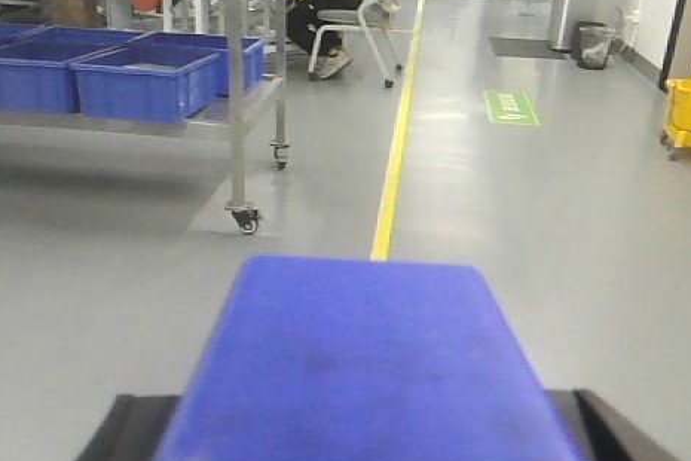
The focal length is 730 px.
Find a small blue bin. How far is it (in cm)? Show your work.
Location: (137, 81)
Opposite edges: (78, 76), (216, 87)
Size in pixels = √((216 - 78)² + (87 - 76)²) = 138 px
True size ≈ 45.1 cm
Distance = focal length · true size / size in pixels = 730 · 45.1 / 138 = 238.6 cm
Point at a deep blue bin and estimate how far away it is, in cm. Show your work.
Location: (369, 460)
Opposite edges: (164, 440), (569, 440)
Size in pixels = 569 - 164 = 405 px
True size ≈ 4.1 cm
Distance = focal length · true size / size in pixels = 730 · 4.1 / 405 = 7.4 cm
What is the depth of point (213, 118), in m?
2.451
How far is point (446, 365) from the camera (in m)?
0.090
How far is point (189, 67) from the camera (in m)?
2.348
